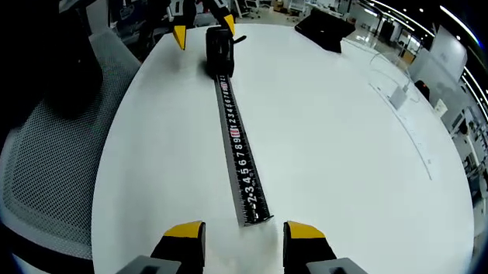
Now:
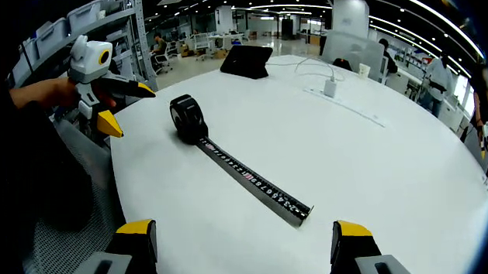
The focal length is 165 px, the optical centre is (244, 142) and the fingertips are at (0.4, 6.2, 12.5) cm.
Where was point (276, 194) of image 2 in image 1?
[247, 171]
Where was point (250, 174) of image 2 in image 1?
[239, 132]
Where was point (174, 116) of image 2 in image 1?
[208, 44]
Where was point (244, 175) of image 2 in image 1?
[230, 129]
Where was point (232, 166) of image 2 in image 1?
[227, 114]
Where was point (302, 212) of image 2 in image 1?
[258, 212]
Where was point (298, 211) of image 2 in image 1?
[254, 208]
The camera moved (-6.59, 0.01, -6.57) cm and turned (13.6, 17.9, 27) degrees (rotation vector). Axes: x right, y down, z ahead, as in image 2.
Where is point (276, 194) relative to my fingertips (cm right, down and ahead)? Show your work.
Match in image 1: (247, 171)
Lens distortion: small
Corrected for the turn = (247, 171) rotated by (-13.6, -17.9, -27) degrees = (219, 222)
Shift in x = 219 - 276 = -57 px
Pixels from centre = 219 - 244 = -25 px
Depth = (focal length × move right - pixels from centre × move ahead) / shift = (165 × (-6.59) - (-25) × (-6.57)) / (-57) = (-1087.35 - 164.25) / (-57) = -1251.6 / (-57) = 22.0 cm
Right of the camera ≈ 4.5 cm
Down from the camera ≈ 7.4 cm
From the fingertips = (right, down, depth) - fingertips = (4.5, 7.4, 22.0) - (0.4, 6.2, 12.5) = (4.1, 1.2, 9.5) cm
Would the fingertips close on that exact spot? no
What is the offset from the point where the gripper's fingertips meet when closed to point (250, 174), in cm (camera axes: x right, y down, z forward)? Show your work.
Match in image 1: (239, 132)
Lens distortion: small
Corrected for the turn = (239, 132) rotated by (-13.6, -17.9, -27) degrees = (192, 187)
Shift in x = 192 - 250 = -58 px
Pixels from centre = 192 - 244 = -52 px
Depth = (focal length × move right - pixels from centre × move ahead) / shift = (165 × (-6.59) - (-52) × (-6.57)) / (-58) = (-1087.35 - 341.64) / (-58) = -1428.99 / (-58) = 24.6 cm
Right of the camera ≈ 1.0 cm
Down from the camera ≈ 5.0 cm
From the fingertips = (right, down, depth) - fingertips = (1.0, 5.0, 24.6) - (0.4, 6.2, 12.5) = (0.6, -1.2, 12.1) cm
Would the fingertips close on that exact spot? no
